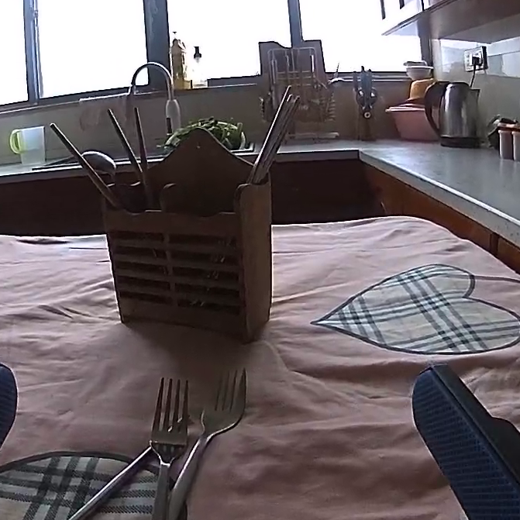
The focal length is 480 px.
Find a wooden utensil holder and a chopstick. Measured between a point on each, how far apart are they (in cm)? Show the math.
Wooden utensil holder: at (194, 270), depth ≈ 42.2 cm
Chopstick: at (95, 176), depth ≈ 43.2 cm
Offset in the image plane ≈ 12.6 cm
Depth offset = 43.2 - 42.2 = 1.0 cm
Total distance = √(offset in the image plane² + depth offset²) = √(12.6² + 1.0²) = 12.6 cm
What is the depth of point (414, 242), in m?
0.61
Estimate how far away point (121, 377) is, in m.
0.36
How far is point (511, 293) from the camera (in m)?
0.41
